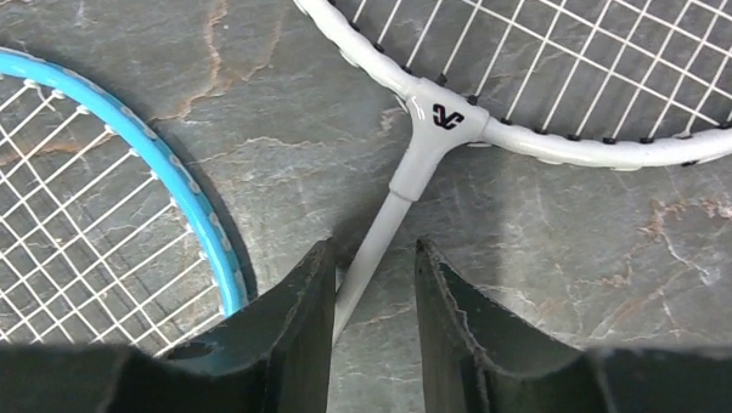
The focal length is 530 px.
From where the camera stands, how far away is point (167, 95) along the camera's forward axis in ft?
0.503

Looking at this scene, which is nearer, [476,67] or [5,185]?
[476,67]

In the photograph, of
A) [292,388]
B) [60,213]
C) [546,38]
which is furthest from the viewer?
[60,213]

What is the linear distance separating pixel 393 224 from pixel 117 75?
91 mm

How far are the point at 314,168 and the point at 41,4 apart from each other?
9.2 cm

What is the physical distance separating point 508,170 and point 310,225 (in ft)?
0.194

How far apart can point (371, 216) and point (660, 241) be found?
8.2 cm

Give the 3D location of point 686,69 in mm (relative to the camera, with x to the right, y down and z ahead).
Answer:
(85, -36, 136)

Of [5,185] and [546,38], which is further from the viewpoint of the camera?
[5,185]

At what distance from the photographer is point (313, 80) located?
148mm

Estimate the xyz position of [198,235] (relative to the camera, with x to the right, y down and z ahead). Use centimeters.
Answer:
(-4.8, 0.8, 15.3)

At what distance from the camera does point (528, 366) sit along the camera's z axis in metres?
0.067

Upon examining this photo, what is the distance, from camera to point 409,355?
16.1 centimetres

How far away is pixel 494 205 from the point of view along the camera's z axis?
14.9 cm

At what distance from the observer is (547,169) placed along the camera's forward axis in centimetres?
14.5

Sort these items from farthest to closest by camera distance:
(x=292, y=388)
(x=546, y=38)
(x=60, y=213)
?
(x=60, y=213) > (x=546, y=38) > (x=292, y=388)

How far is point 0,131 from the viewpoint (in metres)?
0.160

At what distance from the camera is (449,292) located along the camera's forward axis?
3.99 inches

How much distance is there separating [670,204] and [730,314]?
0.122 feet

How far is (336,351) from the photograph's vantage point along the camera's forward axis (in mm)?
163

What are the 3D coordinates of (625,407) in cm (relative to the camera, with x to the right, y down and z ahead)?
(1.6, 1.2, 3.2)

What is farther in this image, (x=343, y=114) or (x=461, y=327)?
(x=343, y=114)

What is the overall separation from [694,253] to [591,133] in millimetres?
45
